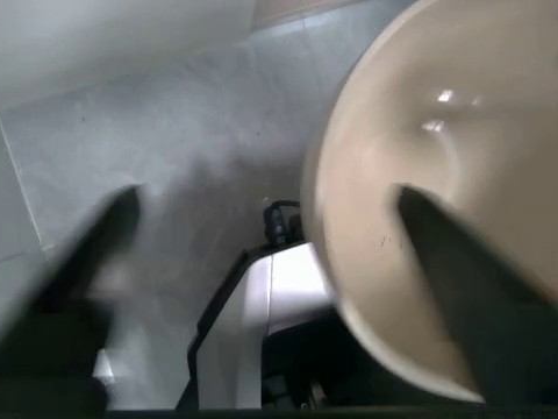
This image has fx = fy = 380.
Which one is farther, camera-wise: the spot at (183, 137) or the spot at (166, 27)? Tell me briefly.
The spot at (183, 137), by depth.
Please compute the straight-line distance between the spot at (48, 123) and the spot at (183, 137). (Unit: millimetres) Tell me briefly.
Looks like 239 millimetres.
If I'm looking through this camera, how far away is the spot at (48, 123)? (Unit: millimetres) Tell me briefly.
About 634 millimetres.
Tell me how far into the scene the spot at (243, 234) sits, measured from the camera. (Unit: millimetres) Tell me briefly.
705 millimetres or so.
Let me know the depth of the spot at (215, 68). (Unit: millimetres) Tell me briefly.
It's roughly 671 millimetres from the lens.
How far off is the spot at (166, 27) from the spot at (215, 68)? (Unit: millimetres) Tell me briefly.
Approximately 255 millimetres.
